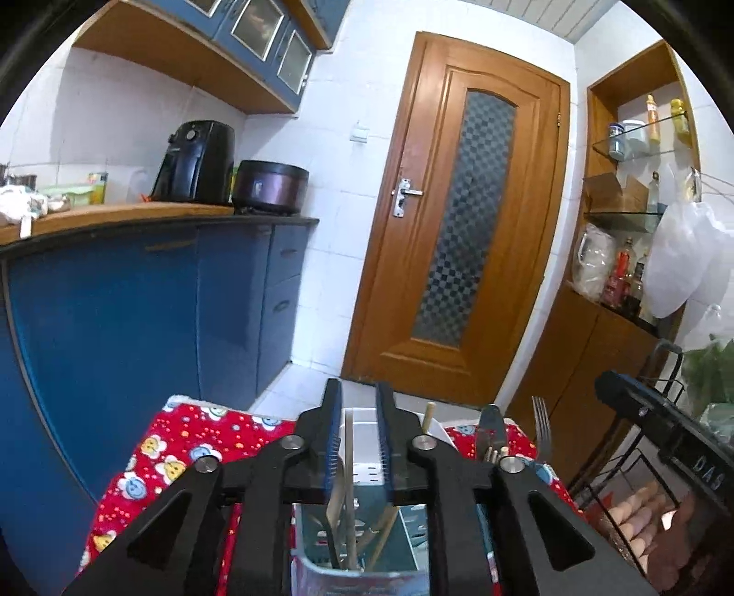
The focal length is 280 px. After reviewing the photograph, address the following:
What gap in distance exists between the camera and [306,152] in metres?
1.193

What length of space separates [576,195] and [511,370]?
976 mm

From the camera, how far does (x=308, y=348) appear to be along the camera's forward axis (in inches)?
59.10

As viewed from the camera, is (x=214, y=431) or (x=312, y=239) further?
(x=312, y=239)

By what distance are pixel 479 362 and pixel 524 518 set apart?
4.749ft

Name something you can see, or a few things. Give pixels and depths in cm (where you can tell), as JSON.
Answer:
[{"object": "knife", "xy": [488, 432], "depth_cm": 14.4}, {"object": "fork", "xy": [542, 428], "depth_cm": 17.8}, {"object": "thin wooden utensil", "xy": [349, 476]}, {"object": "red flowered cloth", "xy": [151, 463], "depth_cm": 22.3}, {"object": "wooden door", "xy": [458, 220], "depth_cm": 118.2}, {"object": "pale blue utensil holder", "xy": [416, 539]}]

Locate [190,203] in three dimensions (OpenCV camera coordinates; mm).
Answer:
(-450, -291, 609)

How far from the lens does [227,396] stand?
34.74 inches

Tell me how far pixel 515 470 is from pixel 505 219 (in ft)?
4.395

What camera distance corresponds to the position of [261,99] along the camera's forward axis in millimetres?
942

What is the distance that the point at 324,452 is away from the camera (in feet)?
0.250

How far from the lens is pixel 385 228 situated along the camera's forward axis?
123.2 cm

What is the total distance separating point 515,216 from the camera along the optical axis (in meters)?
1.128

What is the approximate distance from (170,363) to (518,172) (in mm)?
1510

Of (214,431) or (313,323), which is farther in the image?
(313,323)

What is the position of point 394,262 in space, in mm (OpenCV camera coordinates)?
(152, -236, 1272)

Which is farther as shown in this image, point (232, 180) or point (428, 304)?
point (428, 304)

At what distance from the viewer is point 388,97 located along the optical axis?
3.449ft
